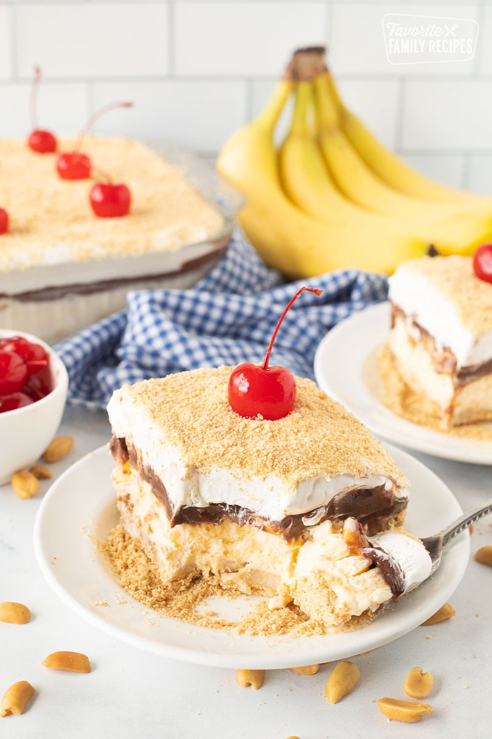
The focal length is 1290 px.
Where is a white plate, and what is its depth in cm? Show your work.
Position in the image: (199, 642)
Opposite edges: (40, 565), (450, 591)
Apparent span = √((450 − 40)² + (591 − 565)²) = 411 px
Physical span ≈ 13.7 cm
Distance from the camera = focal length × physical span ÷ apparent span = 1290 × 13.7 ÷ 411 = 43.0 cm
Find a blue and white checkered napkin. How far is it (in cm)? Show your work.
Position in the image: (214, 324)
Opposite edges: (66, 363), (385, 280)
Apparent span = √((385 − 66)² + (363 − 280)²) = 330 px
Physical span ≈ 15.9 cm
Distance from the camera = focal length × physical span ÷ apparent span = 1290 × 15.9 ÷ 330 = 62.2 cm
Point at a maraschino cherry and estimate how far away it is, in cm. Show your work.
Position in the image: (265, 382)
Opposite edges: (250, 417), (304, 287)
Apparent span = √((304 − 250)² + (417 − 287)²) = 141 px
Physical span ≈ 5.0 cm
Distance from the camera = focal length × physical span ÷ apparent span = 1290 × 5.0 ÷ 141 = 45.7 cm
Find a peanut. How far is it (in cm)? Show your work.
Position in the image: (403, 709)
Opposite edges: (377, 706), (429, 712)
Apparent span = √((429 − 377)² + (712 − 706)²) = 52 px
Physical span ≈ 1.7 cm
Distance from the camera = focal length × physical span ÷ apparent span = 1290 × 1.7 ÷ 52 = 42.2 cm
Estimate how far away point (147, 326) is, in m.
0.594
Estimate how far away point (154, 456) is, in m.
0.452
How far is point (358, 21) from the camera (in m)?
0.817
